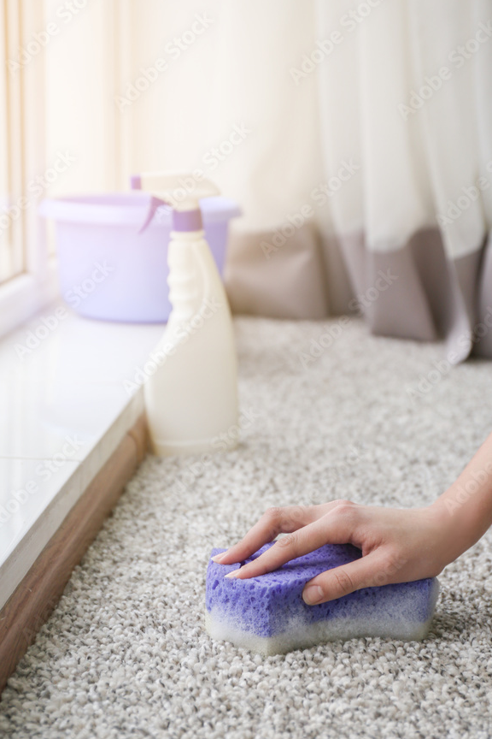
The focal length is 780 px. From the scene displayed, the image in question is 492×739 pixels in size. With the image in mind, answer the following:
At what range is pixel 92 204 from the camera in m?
1.31

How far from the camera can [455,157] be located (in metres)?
1.40

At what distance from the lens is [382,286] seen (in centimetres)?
152

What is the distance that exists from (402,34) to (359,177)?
0.28 meters

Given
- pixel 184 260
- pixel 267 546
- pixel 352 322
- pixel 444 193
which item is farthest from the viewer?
pixel 352 322

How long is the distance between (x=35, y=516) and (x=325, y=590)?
0.25 metres

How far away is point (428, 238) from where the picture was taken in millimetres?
1520

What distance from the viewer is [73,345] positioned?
4.00 ft

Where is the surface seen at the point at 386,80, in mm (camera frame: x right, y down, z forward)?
(256, -525, 1401)

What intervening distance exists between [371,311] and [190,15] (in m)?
0.79

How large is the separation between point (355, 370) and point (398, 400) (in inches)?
6.3

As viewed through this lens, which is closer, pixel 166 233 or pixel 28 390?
pixel 28 390

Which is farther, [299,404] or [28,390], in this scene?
[299,404]

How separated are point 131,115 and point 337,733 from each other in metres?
1.54

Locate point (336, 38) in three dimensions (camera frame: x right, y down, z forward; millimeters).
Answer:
(172, -626, 1453)

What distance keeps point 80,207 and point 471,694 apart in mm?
928

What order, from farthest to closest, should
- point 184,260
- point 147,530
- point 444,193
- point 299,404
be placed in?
point 444,193 → point 299,404 → point 184,260 → point 147,530

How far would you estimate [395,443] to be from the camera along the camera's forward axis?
1.05 m

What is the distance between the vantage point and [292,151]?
159 centimetres

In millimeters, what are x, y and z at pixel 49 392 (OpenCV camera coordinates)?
(-253, 29, 1005)

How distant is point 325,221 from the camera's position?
5.40 feet

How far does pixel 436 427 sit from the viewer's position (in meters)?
1.11

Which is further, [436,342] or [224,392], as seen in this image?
[436,342]
